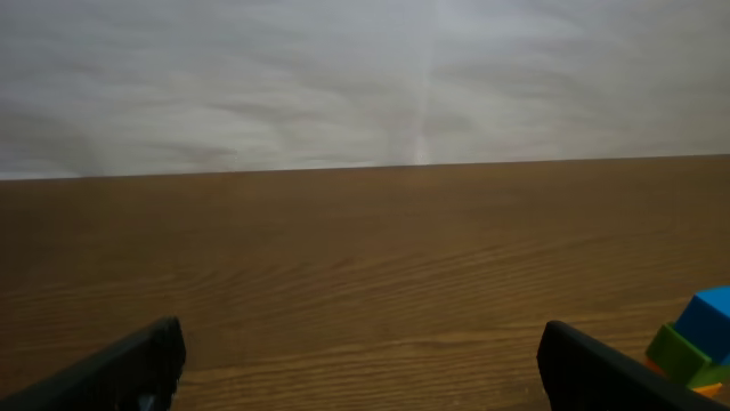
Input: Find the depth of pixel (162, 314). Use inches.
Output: 13.4in
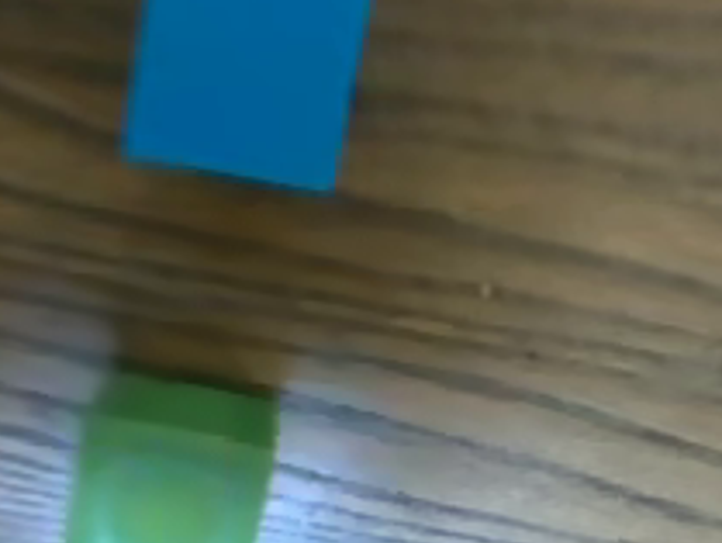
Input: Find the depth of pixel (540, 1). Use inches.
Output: 6.5in
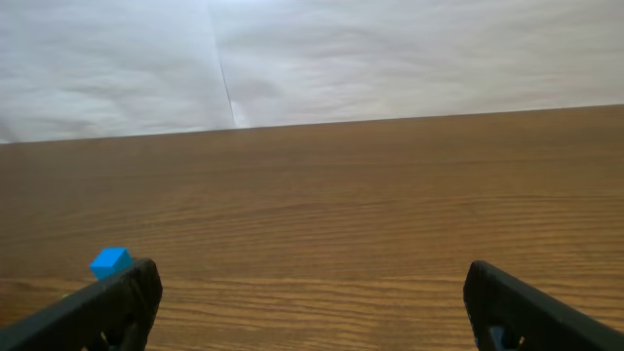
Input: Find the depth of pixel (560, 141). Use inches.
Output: 19.2in
